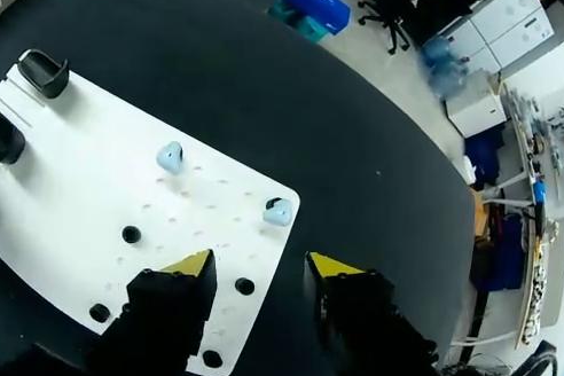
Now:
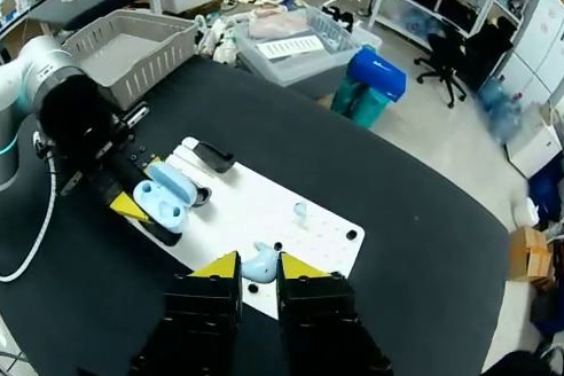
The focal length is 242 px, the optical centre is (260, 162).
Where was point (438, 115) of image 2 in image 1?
[376, 58]
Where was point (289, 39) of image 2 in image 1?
out of view
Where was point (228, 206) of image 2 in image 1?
[59, 158]
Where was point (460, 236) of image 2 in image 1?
[430, 204]
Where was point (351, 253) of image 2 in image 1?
[276, 239]
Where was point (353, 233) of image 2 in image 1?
[279, 201]
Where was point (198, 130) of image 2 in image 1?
[50, 39]
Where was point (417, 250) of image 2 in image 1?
[380, 225]
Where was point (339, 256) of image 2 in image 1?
[254, 245]
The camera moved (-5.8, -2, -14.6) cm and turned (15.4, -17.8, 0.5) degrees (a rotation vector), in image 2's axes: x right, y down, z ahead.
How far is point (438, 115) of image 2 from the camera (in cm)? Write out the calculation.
Match in image 1: (376, 58)
Lens distortion: too large to triangulate
Depth by eye ≈ 162.4 cm
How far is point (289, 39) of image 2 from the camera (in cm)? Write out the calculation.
Match in image 1: out of view, so can't triangulate
Depth by eye ≈ 73.7 cm
